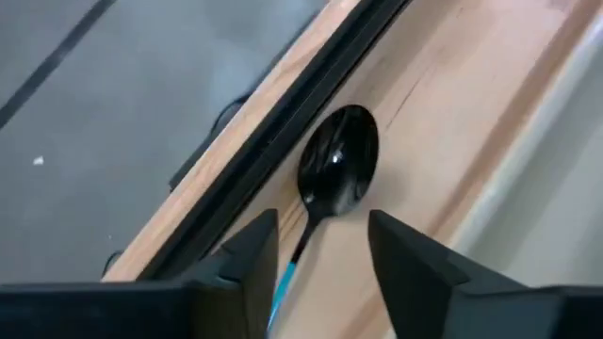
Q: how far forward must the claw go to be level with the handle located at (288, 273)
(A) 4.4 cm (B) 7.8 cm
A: (A) 4.4 cm
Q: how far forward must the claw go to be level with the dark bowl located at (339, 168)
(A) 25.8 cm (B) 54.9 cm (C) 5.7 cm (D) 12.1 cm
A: (C) 5.7 cm
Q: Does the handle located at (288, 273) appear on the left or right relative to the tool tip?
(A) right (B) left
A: (B) left
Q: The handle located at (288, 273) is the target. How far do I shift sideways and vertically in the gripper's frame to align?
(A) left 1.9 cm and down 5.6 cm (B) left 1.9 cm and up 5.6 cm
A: (A) left 1.9 cm and down 5.6 cm
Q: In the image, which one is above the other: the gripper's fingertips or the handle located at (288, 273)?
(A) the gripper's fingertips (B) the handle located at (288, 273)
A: (A) the gripper's fingertips
